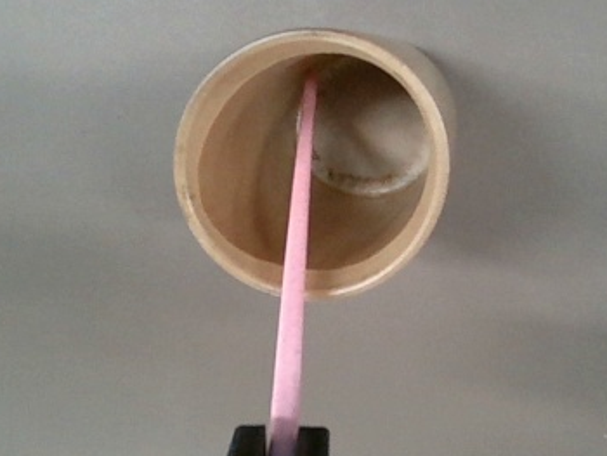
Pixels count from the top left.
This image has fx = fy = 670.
Is pixel 602,181 in front of pixel 129,403, as seen from the camera? Answer yes or no. Answer: Yes.
What's the length of the vector from pixel 602,181 to pixel 75,290 in inches? No need to be exact. Answer: 11 inches.
Using depth, how far is pixel 276,255 from pixel 581,286 in inches? No need to be exact. Answer: 7 inches.
How far back from the lens is pixel 276,255 in inches? No need to be exact. Answer: 9 inches.
depth from camera for pixel 75,290
Use inches. No need to be exact. Answer: 15 inches.
How much more remote from the camera is pixel 581,286 than pixel 228,222 in inches? No need to be exact. Answer: 4 inches.
